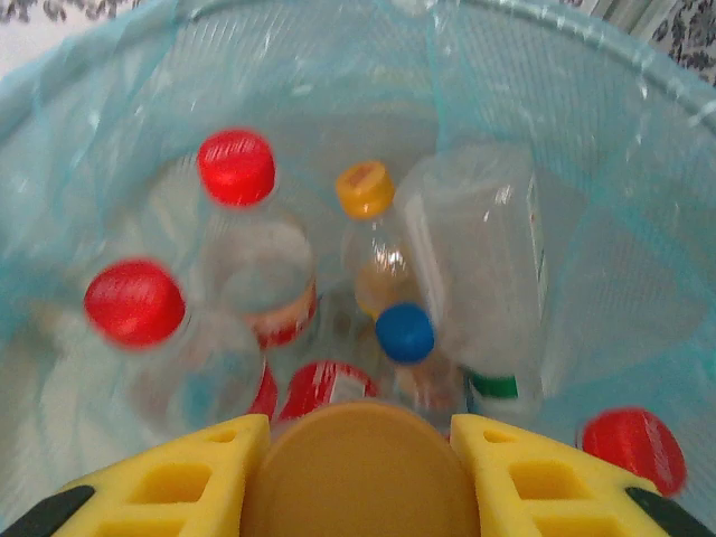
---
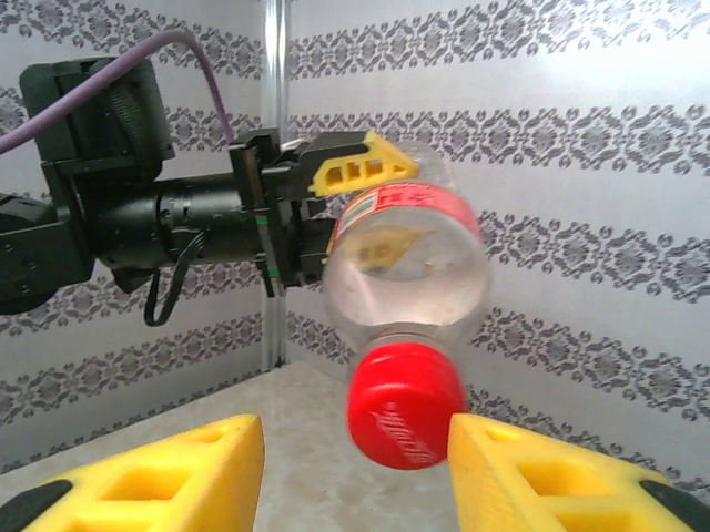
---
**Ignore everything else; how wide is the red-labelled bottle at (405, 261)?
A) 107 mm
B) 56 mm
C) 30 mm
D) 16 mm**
B

